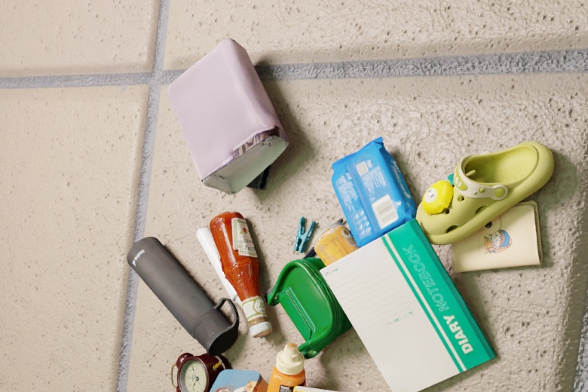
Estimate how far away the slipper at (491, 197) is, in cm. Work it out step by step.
Opposite edges: (422, 229), (547, 147)
Actual size across the line of sight ≈ 18.8 cm
Size in pixels = sqrt((547 - 422)^2 + (229 - 147)^2) = 149 px
Focal length ≈ 690 px
Depth = focal length * actual size / size in pixels = 690 * 18.8 / 149 = 87.1 cm
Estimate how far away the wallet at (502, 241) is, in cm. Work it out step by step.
Opposite edges: (451, 246), (540, 238)
Actual size across the line of sight ≈ 11.5 cm
Size in pixels = sqrt((540 - 451)^2 + (246 - 238)^2) = 89 px
Depth = focal length * actual size / size in pixels = 690 * 11.5 / 89 = 89.2 cm
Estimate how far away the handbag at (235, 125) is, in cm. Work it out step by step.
Opposite edges: (197, 62), (254, 180)
Actual size across the line of sight ≈ 20.5 cm
Size in pixels = sqrt((254 - 197)^2 + (180 - 62)^2) = 131 px
Depth = focal length * actual size / size in pixels = 690 * 20.5 / 131 = 108.0 cm
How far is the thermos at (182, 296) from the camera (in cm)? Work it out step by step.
Opposite edges: (134, 242), (232, 345)
Actual size across the line of sight ≈ 24.1 cm
Size in pixels = sqrt((232 - 134)^2 + (345 - 242)^2) = 142 px
Depth = focal length * actual size / size in pixels = 690 * 24.1 / 142 = 117.1 cm
